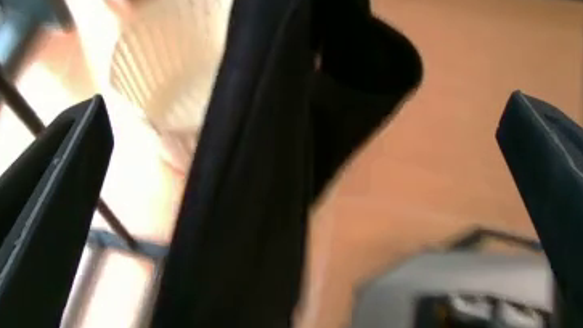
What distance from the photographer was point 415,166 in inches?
52.15

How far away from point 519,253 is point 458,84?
56.1 centimetres

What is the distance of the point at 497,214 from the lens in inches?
50.03

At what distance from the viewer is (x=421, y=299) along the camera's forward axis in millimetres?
974

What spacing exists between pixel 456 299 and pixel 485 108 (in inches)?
23.87

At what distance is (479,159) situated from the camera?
1332 millimetres

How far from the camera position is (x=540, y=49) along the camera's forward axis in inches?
57.89

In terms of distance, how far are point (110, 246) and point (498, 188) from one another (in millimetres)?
942

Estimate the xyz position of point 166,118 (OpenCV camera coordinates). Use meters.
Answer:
(-0.323, -0.120, 1.324)

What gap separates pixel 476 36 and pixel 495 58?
0.09 m

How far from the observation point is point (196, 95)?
1.35 meters

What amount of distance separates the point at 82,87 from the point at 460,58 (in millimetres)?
1048

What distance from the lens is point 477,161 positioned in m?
1.33

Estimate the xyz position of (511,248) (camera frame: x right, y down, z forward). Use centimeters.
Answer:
(43.0, 16.3, 105.0)

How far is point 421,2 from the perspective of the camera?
1547mm

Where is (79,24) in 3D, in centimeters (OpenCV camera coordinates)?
(-62.5, -41.0, 148.4)

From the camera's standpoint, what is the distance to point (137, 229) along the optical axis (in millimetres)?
1232

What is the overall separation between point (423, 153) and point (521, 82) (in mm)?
358
